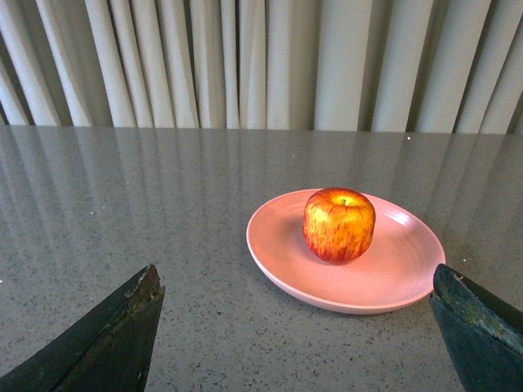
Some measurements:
In the camera view, is neither 'the gripper is right of the apple' nor 'the apple is left of the gripper' false?
Answer: No.
To centre the plate located at 389,278 in the frame, would a left or right pan of the camera help?
Answer: Right.
Say someone nudges the plate located at 389,278 straight toward the middle of the picture. Would it slide right or left?
Answer: Left.
